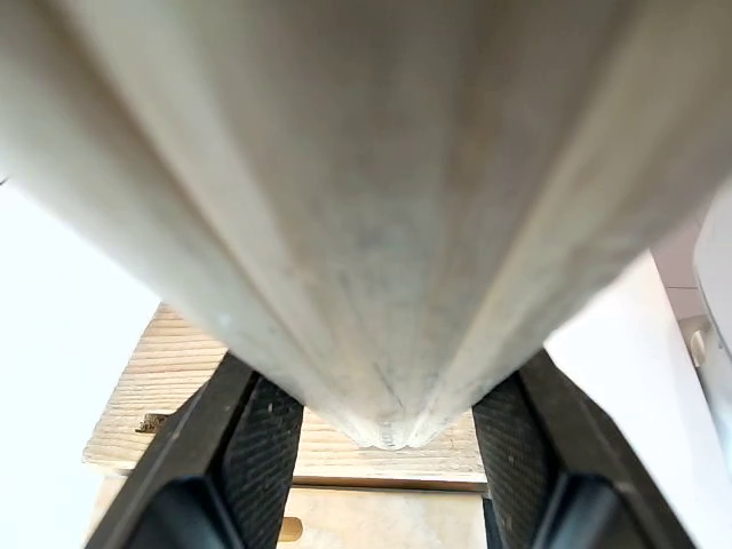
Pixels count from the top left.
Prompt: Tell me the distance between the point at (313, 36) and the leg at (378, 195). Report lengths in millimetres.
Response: Estimated: 15 millimetres.

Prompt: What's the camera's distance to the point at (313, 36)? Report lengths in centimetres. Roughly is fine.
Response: Looks like 3 centimetres.

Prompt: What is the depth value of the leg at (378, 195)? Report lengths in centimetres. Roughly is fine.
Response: It's about 4 centimetres away.

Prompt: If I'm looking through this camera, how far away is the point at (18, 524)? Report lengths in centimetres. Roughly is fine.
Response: Looks like 21 centimetres.

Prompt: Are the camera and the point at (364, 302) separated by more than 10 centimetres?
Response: No

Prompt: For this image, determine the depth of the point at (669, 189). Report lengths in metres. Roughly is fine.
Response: Its depth is about 0.04 metres.

